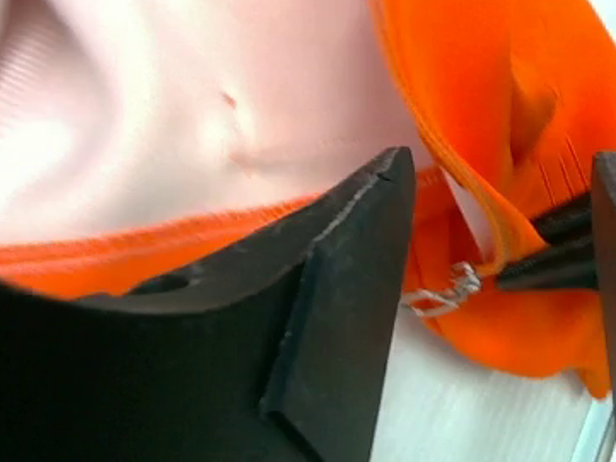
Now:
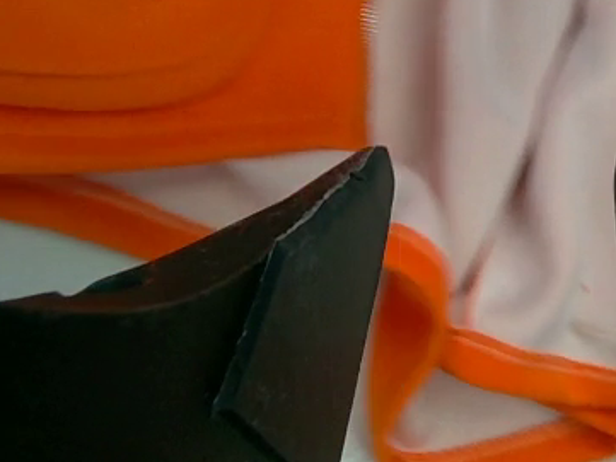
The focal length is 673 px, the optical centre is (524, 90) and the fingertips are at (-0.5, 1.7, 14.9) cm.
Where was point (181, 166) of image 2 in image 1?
out of view
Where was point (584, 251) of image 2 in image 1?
[198, 42]
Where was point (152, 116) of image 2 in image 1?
out of view
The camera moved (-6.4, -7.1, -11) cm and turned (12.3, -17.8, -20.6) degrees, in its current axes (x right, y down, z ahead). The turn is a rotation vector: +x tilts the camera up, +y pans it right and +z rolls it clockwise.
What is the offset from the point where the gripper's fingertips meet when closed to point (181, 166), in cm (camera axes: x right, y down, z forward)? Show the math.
In image 1: out of view, so can't triangulate
Depth ≈ 27.6 cm
Right of the camera ≈ -14.2 cm
Down from the camera ≈ 3.2 cm
Offset = (right, down, depth) - fingertips = (-14.2, 3.2, 27.6) - (-0.5, 1.7, 14.9) = (-13.7, 1.5, 12.7) cm
If I closed now, would that point be between the fingertips? no
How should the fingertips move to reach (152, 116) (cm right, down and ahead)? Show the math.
In image 1: out of view, so can't triangulate
Depth ≈ 25.3 cm
Right of the camera ≈ -14.2 cm
Down from the camera ≈ 1.0 cm
Offset = (right, down, depth) - fingertips = (-14.2, 1.0, 25.3) - (-0.5, 1.7, 14.9) = (-13.7, -0.7, 10.4) cm
If I closed now, would that point be between the fingertips? no
